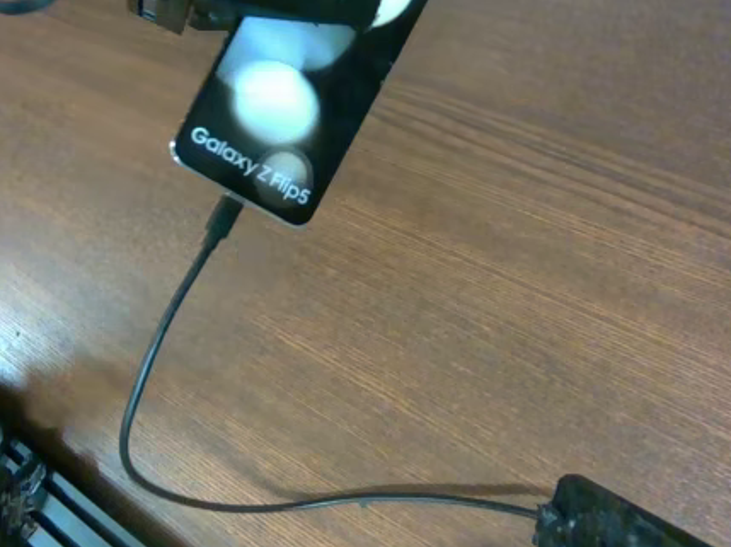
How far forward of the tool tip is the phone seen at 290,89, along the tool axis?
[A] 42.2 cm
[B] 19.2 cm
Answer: B
